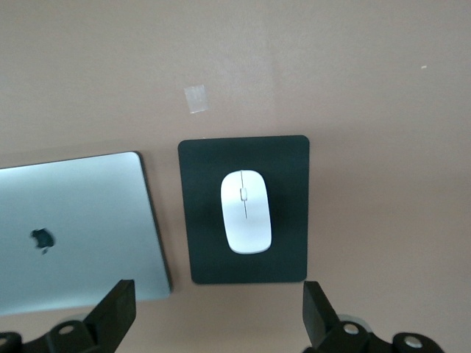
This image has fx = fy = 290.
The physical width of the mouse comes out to 57 mm.
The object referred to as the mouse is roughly 113 mm long.
